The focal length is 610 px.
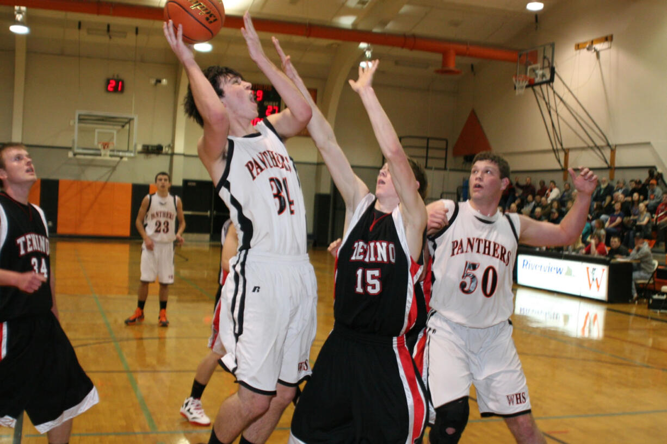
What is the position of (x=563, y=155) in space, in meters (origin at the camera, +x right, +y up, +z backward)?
(6.93, 2.01, -18.45)

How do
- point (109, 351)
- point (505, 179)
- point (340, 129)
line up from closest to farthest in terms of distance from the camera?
point (505, 179), point (109, 351), point (340, 129)

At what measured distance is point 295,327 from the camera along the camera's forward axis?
2939 mm

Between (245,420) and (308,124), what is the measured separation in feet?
5.37

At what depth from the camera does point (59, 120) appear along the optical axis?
2073 cm

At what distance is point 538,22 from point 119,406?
18503 millimetres

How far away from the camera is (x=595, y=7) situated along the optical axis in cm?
1722

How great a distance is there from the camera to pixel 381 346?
9.24 feet

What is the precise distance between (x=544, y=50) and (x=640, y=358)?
488 inches

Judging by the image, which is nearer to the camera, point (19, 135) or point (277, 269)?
point (277, 269)

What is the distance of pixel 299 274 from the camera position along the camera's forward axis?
117 inches

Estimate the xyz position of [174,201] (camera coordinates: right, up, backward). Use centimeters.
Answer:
(-211, 27, -814)

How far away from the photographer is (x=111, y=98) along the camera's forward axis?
69.8ft

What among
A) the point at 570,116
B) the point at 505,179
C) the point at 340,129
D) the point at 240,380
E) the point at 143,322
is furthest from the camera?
the point at 340,129

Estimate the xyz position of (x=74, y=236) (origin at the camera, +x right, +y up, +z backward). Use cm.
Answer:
(-893, -51, -2114)

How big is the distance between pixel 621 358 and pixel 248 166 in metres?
5.79

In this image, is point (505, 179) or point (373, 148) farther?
point (373, 148)

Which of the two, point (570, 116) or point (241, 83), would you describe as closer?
point (241, 83)

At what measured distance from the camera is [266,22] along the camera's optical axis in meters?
16.5

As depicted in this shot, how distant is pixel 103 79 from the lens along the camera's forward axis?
2116 centimetres

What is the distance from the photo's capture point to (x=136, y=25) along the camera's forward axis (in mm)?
19469

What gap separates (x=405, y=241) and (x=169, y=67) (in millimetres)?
20363

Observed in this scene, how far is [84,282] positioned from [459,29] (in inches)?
553
